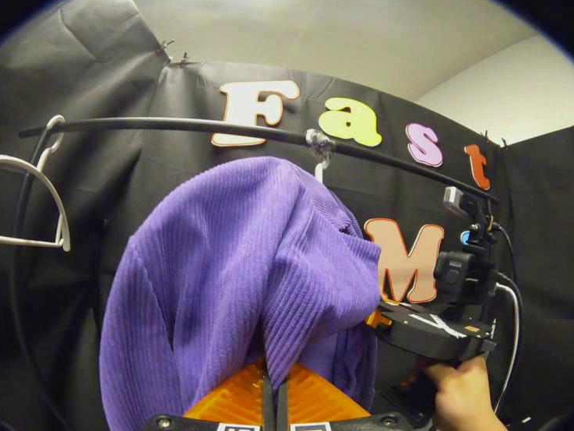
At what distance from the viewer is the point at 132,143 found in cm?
55.0

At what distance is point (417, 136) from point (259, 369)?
997 millimetres

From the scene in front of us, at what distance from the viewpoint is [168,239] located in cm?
11.7

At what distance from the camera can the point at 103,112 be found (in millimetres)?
435

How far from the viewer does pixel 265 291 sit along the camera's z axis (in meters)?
0.112

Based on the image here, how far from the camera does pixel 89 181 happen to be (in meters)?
0.420

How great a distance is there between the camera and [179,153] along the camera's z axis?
2.047ft

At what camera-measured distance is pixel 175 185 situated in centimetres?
59.6

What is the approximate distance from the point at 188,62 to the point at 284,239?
1054 millimetres

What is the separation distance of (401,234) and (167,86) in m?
0.963

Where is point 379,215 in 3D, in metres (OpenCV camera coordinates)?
(0.261, -0.005, 0.667)

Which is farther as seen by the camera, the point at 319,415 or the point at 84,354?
the point at 84,354

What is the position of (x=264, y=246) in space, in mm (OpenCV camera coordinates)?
(-11, 17, 118)

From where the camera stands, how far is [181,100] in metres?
0.698

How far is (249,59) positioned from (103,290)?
205.8 cm

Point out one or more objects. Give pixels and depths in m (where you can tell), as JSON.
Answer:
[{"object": "dark rail", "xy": [214, 125], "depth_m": 0.256}, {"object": "empty white hanger", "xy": [0, 202]}, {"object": "purple ribbed garment", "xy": [244, 269], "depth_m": 0.110}]

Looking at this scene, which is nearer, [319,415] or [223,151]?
[319,415]
